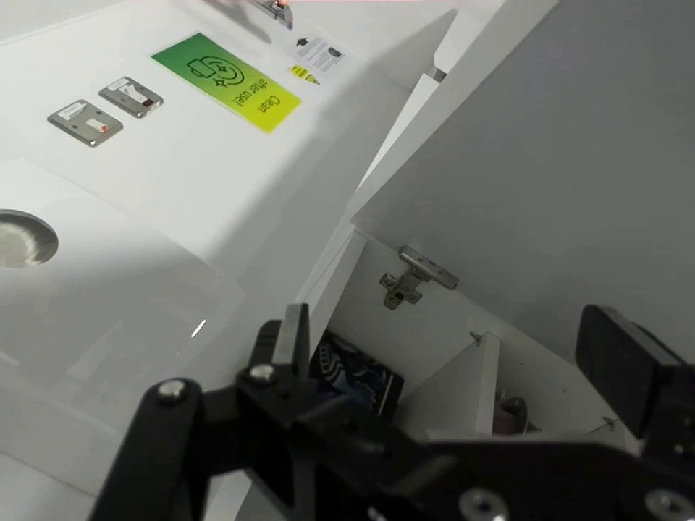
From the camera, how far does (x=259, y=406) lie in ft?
0.342

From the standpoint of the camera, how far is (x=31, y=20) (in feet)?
2.908

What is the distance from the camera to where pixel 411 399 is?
670mm

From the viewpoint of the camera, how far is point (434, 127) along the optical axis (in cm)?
27.0

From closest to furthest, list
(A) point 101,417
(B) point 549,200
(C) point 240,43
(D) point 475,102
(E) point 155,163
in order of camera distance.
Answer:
(D) point 475,102
(B) point 549,200
(A) point 101,417
(E) point 155,163
(C) point 240,43

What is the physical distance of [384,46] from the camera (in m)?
1.496

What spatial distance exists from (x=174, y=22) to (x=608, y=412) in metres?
1.175

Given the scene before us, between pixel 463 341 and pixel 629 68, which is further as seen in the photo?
pixel 463 341

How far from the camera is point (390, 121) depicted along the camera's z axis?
136.0 cm

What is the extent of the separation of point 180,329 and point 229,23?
1014 millimetres

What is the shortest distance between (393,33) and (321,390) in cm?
120.8

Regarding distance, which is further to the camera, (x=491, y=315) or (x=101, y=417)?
(x=491, y=315)

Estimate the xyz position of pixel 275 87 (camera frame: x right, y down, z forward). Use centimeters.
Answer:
(-17.3, -41.5, 118.9)

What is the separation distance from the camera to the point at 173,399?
0.104m

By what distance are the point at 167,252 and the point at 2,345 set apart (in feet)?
0.639

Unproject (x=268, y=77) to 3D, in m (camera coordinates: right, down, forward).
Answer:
(-0.192, -0.445, 1.203)

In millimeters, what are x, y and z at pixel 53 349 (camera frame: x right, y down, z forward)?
(-275, 84, 462)

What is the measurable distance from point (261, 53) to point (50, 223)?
878 millimetres

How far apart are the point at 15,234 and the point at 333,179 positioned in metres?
0.647

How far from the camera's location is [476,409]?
52.0cm

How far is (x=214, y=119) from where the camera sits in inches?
39.47

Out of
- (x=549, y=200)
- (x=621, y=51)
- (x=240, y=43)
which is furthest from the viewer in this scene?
(x=240, y=43)

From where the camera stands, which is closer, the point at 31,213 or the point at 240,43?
the point at 31,213
